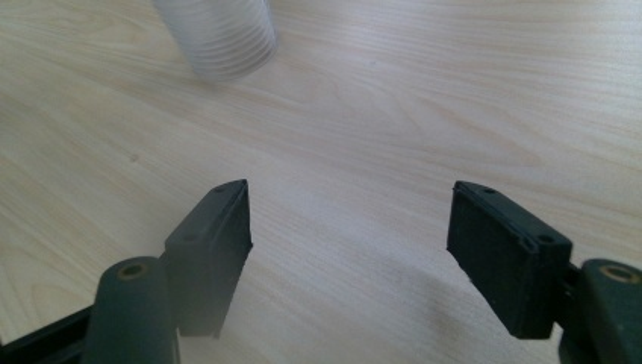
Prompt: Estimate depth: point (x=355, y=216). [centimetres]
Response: 15 cm

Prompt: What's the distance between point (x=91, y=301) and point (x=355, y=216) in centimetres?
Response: 13 cm

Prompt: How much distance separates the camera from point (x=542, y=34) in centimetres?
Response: 20 cm

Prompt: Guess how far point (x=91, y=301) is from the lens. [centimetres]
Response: 15 cm

